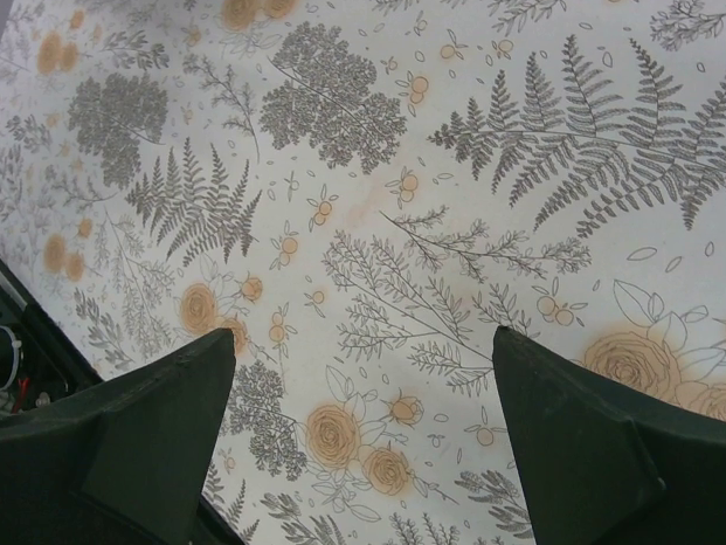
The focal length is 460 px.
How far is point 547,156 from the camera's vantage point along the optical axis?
0.784 feet

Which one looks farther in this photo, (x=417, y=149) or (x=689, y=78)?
(x=417, y=149)

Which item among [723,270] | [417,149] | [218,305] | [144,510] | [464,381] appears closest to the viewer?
[144,510]

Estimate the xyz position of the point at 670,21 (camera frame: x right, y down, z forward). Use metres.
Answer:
(0.146, -0.119, 0.217)

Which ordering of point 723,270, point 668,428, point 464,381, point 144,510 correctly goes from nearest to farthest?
point 668,428 → point 144,510 → point 723,270 → point 464,381

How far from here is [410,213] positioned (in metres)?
0.274

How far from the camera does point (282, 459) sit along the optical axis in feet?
1.004

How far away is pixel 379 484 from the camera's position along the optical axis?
0.271 metres

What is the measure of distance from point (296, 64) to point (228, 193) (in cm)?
10.5

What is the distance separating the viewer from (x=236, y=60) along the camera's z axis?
0.356 meters

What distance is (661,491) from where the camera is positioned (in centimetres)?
6.3

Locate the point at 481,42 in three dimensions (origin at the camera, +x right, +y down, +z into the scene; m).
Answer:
(0.067, -0.131, 0.261)

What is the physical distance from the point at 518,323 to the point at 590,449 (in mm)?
162

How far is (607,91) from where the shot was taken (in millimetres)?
227

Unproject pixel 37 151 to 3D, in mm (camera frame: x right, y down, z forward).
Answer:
(-348, -130, 492)

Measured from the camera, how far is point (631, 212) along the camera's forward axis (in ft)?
0.715

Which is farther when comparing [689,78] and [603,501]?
[689,78]

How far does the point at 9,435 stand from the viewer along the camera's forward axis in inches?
2.46

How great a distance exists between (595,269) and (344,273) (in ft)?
0.474

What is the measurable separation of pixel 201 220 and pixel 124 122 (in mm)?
146

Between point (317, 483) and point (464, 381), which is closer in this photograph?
point (464, 381)

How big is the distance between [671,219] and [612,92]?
0.228 feet

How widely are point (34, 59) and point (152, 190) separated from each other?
0.906ft
